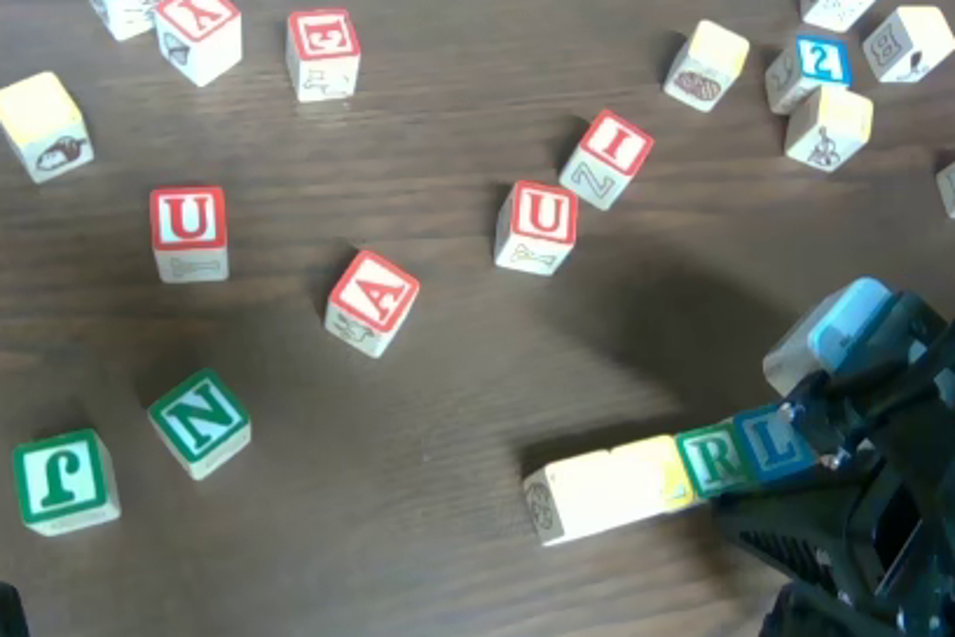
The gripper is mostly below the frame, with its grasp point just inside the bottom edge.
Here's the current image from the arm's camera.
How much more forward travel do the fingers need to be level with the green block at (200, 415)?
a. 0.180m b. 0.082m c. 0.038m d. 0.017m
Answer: a. 0.180m
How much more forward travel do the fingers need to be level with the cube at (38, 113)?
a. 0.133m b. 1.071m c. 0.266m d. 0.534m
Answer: c. 0.266m
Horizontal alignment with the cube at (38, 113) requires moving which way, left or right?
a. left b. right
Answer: a. left
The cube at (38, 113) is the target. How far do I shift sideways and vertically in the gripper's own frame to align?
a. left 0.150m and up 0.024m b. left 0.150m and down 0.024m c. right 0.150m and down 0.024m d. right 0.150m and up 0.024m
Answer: a. left 0.150m and up 0.024m
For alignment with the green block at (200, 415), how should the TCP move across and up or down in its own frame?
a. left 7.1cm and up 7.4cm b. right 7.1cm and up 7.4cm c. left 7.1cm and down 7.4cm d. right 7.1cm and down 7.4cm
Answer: c. left 7.1cm and down 7.4cm
